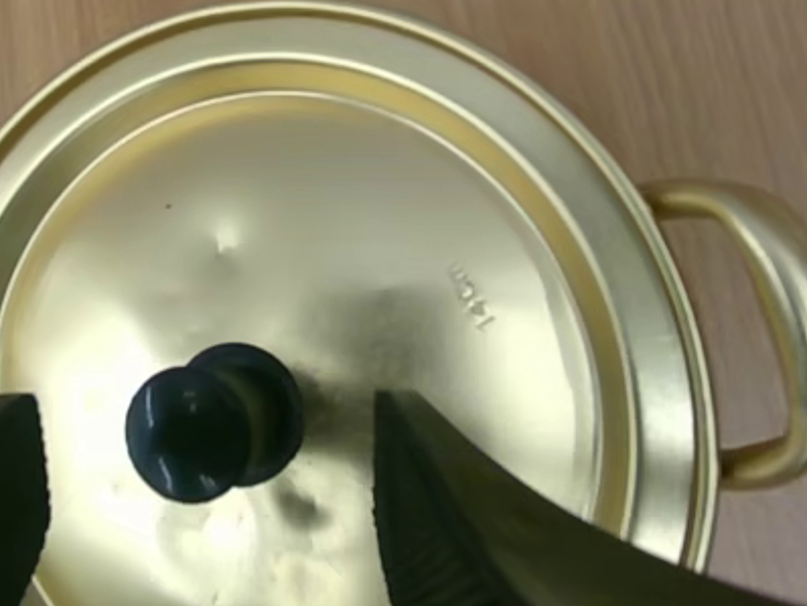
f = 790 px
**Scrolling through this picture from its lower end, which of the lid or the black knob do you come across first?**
the black knob

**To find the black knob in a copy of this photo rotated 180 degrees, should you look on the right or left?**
right

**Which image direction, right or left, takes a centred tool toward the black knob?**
left

